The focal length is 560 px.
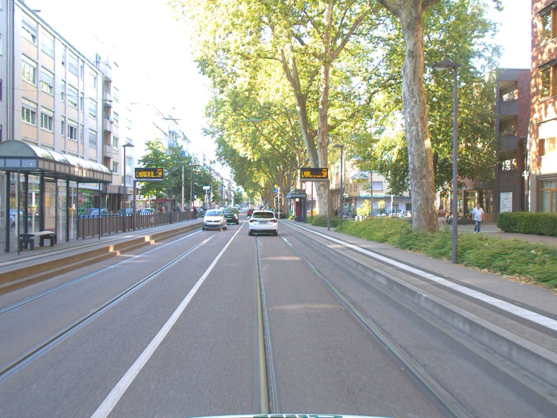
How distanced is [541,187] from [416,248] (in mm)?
19708

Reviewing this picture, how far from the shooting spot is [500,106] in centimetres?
5172

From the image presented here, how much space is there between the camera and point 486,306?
7.03 metres

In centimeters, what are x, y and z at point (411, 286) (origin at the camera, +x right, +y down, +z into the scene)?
(207, 115, 881)

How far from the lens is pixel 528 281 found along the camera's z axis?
985 cm

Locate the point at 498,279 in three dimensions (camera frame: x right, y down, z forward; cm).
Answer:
(383, 118, 988)

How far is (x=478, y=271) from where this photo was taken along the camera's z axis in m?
11.3

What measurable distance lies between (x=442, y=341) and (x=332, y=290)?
14.2 ft

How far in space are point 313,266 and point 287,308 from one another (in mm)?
6476

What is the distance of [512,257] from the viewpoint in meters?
11.2

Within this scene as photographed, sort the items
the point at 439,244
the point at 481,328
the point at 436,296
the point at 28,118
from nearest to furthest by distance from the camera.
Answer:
the point at 481,328
the point at 436,296
the point at 439,244
the point at 28,118

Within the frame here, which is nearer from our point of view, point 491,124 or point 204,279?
point 204,279

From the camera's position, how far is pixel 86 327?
23.9 ft

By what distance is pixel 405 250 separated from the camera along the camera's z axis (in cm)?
1665

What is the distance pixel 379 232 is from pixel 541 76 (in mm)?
17360

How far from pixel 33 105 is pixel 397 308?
38.4 metres

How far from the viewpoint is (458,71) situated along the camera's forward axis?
13.2m

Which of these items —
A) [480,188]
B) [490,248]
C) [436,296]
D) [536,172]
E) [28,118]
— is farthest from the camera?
[480,188]

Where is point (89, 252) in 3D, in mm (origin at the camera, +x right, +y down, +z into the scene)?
(-5345, 1175, 15849)

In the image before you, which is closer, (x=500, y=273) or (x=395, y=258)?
(x=500, y=273)

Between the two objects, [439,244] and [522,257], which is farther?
[439,244]

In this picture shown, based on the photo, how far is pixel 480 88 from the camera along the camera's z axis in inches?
1921

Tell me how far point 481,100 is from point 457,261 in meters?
37.1
